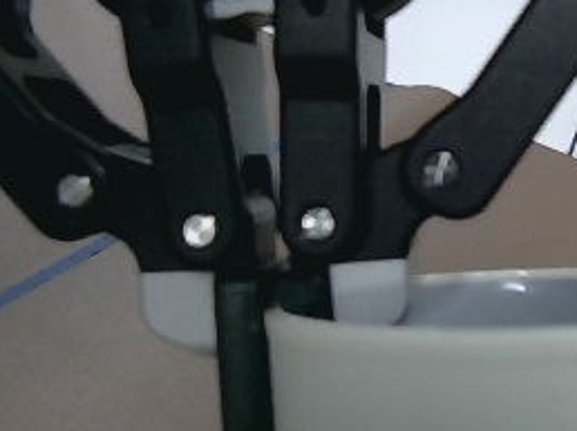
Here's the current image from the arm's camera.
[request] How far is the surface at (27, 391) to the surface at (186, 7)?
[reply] The estimated distance from the surface at (186, 7) to the surface at (27, 391) is 388mm.
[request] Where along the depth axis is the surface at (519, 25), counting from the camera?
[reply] Seen from the camera, the surface at (519, 25) lies at a depth of 146mm.
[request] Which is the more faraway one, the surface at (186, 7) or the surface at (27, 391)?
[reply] Between the surface at (186, 7) and the surface at (27, 391), the more distant from the lens is the surface at (27, 391).
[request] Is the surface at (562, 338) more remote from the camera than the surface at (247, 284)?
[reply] No
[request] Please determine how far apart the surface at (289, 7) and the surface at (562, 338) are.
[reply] The segment joining the surface at (289, 7) and the surface at (562, 338) has a length of 61mm.
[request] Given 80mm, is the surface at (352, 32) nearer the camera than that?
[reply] No
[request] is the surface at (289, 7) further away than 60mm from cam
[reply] Yes
